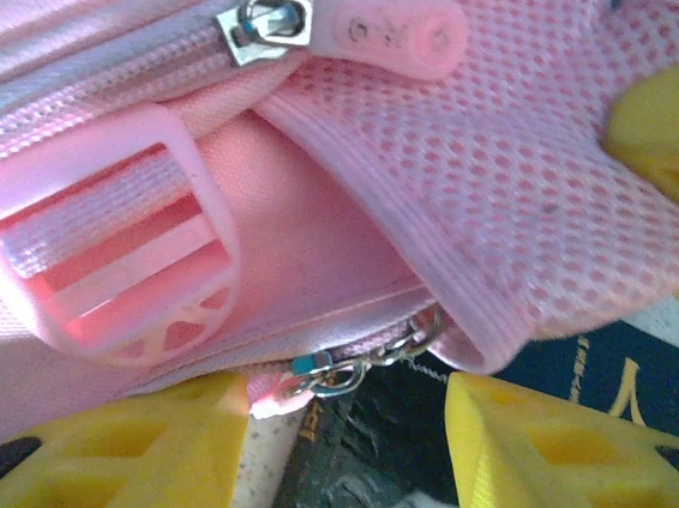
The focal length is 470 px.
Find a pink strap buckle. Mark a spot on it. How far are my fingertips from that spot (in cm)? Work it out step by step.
Where the fingertips would meet: at (344, 395), depth: about 9.3 cm
Pink strap buckle: at (100, 231), depth: about 6.4 cm
Forward = object depth - fingertip depth = 6.4 - 9.3 = -2.9 cm
Right of the fingertips: about -3.4 cm
Down from the fingertips: about -3.3 cm
Straight-line distance = sqrt(forward^2 + right^2 + down^2) = sqrt((-2.9)^2 + (-3.4)^2 + (-3.3)^2) = 5.6 cm
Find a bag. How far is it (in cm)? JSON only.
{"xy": [390, 177], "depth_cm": 7.6}
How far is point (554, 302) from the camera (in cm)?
6.6
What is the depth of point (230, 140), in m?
0.080
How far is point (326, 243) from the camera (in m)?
0.086
